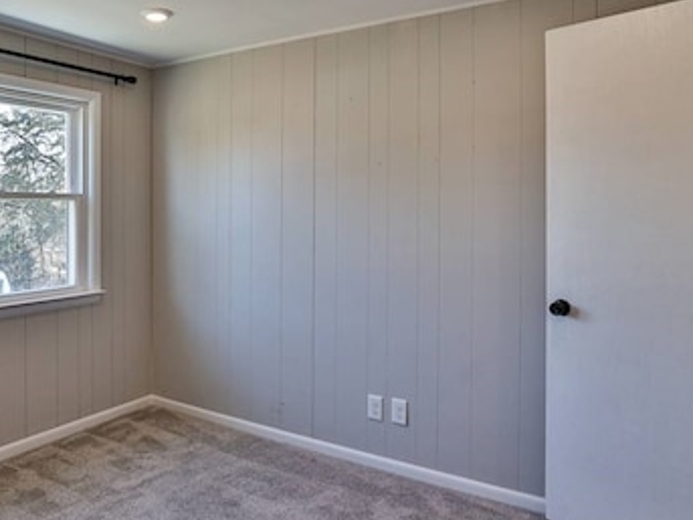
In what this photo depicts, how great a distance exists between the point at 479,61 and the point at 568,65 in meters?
0.45

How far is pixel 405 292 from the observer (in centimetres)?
330

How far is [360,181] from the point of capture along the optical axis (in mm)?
3361

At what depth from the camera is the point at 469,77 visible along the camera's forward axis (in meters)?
3.05

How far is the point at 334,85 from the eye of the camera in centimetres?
338

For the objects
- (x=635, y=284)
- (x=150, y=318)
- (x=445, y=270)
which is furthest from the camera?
(x=150, y=318)

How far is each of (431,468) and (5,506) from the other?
6.72ft

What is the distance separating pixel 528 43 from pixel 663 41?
0.58 metres

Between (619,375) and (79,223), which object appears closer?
(619,375)

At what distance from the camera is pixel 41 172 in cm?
336

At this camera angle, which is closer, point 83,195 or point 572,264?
point 572,264

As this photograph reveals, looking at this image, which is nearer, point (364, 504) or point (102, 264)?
point (364, 504)

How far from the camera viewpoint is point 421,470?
3.33m

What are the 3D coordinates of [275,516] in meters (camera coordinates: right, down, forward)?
(-0.33, 1.13, 2.82)

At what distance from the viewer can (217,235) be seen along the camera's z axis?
385cm

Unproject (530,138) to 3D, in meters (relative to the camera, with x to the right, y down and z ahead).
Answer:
(0.81, -0.56, 2.96)

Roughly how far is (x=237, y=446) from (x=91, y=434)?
2.91 feet

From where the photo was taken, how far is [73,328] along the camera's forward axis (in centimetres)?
356

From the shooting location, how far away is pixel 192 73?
3.84 meters

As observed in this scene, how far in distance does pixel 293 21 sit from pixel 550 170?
4.81 feet

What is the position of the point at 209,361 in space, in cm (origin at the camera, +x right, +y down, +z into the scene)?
(-90, 65, 395)

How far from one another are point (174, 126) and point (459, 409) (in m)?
2.43

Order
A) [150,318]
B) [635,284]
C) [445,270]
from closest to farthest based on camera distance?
[635,284] < [445,270] < [150,318]
